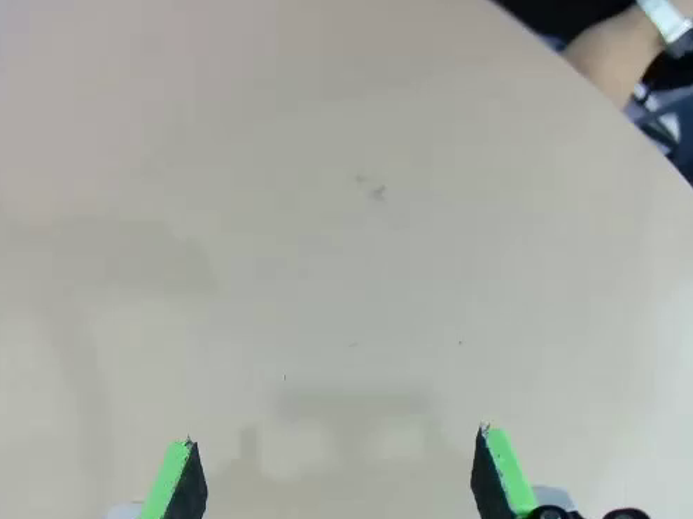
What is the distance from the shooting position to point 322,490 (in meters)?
0.25

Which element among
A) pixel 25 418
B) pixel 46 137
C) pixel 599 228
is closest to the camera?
pixel 25 418

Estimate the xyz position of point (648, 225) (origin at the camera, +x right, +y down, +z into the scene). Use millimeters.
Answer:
(212, -26, 321)

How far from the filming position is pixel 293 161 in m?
0.28

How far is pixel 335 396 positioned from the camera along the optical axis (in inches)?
10.15

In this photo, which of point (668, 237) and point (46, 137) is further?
point (668, 237)

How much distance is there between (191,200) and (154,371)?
0.09m

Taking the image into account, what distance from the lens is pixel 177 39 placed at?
11.19 inches

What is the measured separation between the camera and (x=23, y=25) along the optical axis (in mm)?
268

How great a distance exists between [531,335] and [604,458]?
9.6 cm

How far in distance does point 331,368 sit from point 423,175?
0.397 feet

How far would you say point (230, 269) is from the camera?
26.2 cm

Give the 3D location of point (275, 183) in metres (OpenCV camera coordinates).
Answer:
(-0.038, -0.041, 0.276)

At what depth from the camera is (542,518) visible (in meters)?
0.09

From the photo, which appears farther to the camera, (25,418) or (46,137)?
(46,137)

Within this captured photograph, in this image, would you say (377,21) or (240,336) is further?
(377,21)

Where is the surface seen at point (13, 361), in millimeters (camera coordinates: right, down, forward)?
(-175, 52, 229)

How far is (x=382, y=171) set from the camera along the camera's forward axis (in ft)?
0.95

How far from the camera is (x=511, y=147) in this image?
0.31 m

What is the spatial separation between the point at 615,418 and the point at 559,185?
6.00 inches

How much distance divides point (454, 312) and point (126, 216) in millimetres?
184

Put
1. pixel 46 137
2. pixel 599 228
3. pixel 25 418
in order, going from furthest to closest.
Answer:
pixel 599 228 → pixel 46 137 → pixel 25 418

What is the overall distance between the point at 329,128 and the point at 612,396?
0.780 feet
